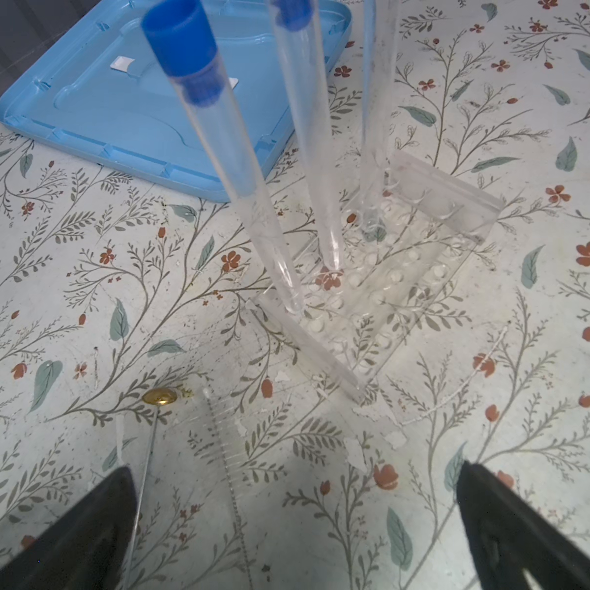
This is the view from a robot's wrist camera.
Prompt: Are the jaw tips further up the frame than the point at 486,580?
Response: Yes.

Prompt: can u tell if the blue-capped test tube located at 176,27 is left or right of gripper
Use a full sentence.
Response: The lateral correction needed for the blue-capped test tube located at 176,27 is to the left.

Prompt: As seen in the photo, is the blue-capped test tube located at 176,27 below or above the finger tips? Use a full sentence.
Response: The blue-capped test tube located at 176,27 appears above the finger tips in the photo.

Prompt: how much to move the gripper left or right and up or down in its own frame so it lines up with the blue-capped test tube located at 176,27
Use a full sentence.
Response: The in-plane displacement from the gripper axis to the blue-capped test tube located at 176,27 amounts to 2.6 cm to the left and 10.5 cm up.

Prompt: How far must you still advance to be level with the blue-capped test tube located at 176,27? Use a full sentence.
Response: The blue-capped test tube located at 176,27 lies ahead of the gripper tips, along the gripper axis, by 3.2 cm.

